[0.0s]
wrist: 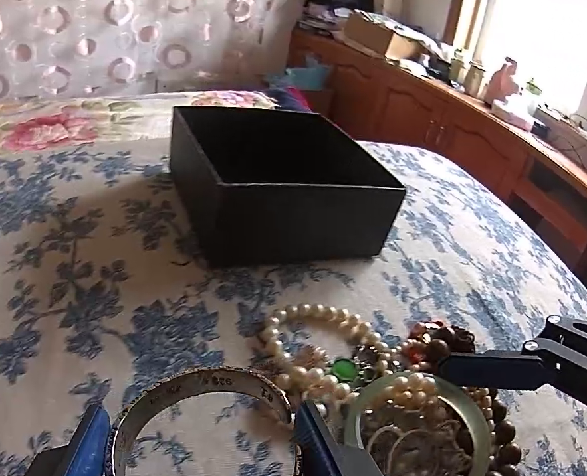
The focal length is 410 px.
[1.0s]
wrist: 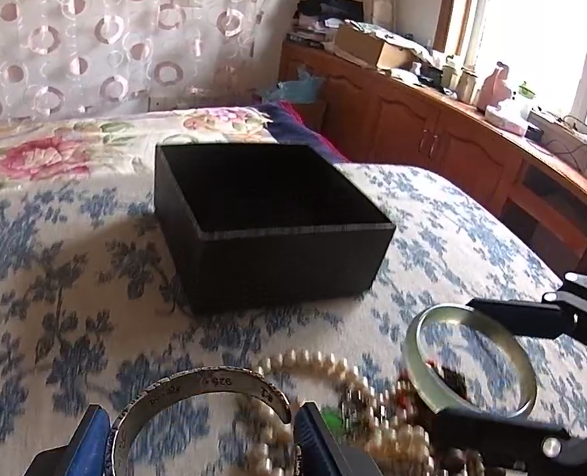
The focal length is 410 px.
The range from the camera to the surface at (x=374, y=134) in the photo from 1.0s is 179.5cm.
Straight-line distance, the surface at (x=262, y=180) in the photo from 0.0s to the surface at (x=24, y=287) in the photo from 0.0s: 21.2cm.
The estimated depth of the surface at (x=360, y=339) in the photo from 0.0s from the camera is 21.9cm.
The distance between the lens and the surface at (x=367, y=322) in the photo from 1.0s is 26.1cm.
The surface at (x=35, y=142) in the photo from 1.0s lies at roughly 103.4cm from the camera.
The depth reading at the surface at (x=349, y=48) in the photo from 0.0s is 186.1cm.
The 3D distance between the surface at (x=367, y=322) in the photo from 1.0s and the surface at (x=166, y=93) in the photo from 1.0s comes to 206.0cm.
